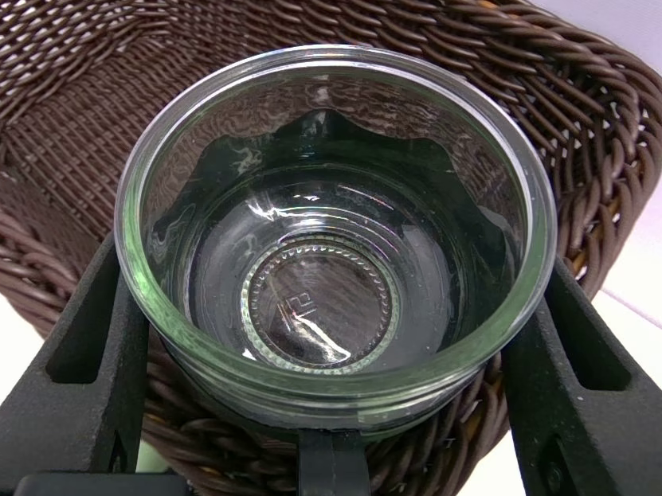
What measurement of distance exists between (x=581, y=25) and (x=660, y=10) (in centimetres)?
2.4

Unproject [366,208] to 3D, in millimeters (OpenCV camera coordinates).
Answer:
(8, -10, 130)

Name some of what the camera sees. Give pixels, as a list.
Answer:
- clear glass cup (334, 238)

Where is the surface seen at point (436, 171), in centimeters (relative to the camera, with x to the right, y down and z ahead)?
(2.3, -1.7, 11.9)

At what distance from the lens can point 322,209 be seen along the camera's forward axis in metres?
0.131

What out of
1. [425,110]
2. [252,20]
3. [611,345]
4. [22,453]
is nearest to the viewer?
[22,453]

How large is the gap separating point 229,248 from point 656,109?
143mm

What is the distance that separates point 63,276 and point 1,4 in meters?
0.195

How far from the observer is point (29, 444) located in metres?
0.064

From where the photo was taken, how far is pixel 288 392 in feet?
0.249

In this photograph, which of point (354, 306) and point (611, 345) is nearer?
point (611, 345)

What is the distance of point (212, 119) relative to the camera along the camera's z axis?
4.32 inches

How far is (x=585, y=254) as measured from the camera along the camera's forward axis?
14.8cm

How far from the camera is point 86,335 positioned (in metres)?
0.087

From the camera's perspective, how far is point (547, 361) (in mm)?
86

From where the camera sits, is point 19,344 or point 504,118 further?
point 19,344

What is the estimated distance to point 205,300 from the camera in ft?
0.388

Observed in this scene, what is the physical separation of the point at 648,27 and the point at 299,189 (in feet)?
0.463
